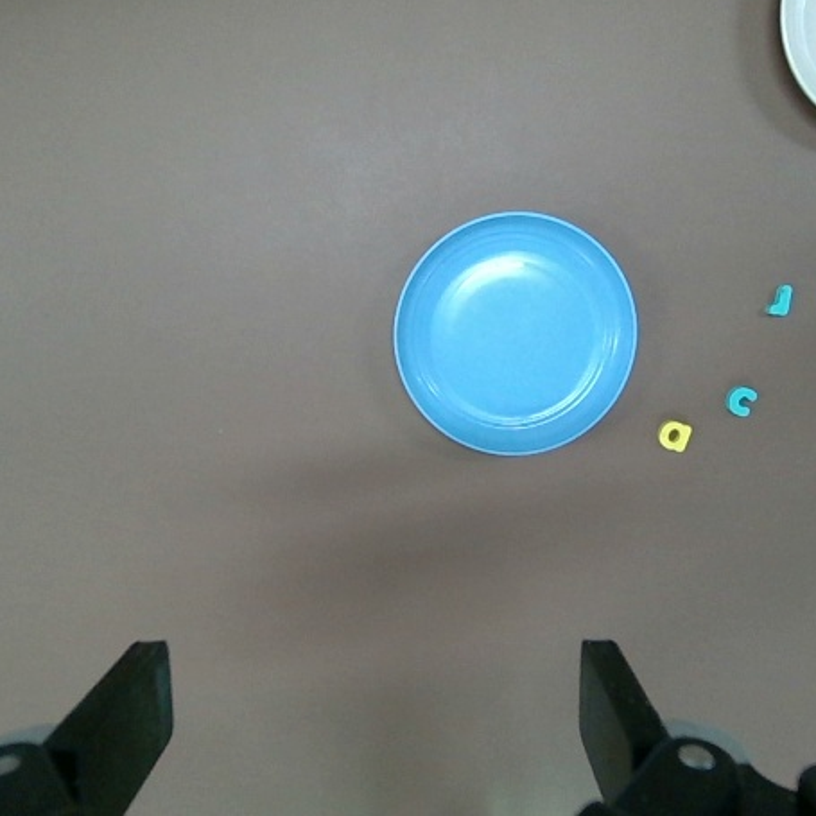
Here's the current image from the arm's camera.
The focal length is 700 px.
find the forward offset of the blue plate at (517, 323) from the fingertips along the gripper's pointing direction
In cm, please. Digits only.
42.3
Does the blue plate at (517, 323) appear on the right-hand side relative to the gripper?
yes
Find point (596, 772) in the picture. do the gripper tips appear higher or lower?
higher
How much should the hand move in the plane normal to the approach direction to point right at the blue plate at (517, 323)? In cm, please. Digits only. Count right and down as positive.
[8.9, -8.3]
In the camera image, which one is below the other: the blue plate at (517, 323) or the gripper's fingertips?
the gripper's fingertips
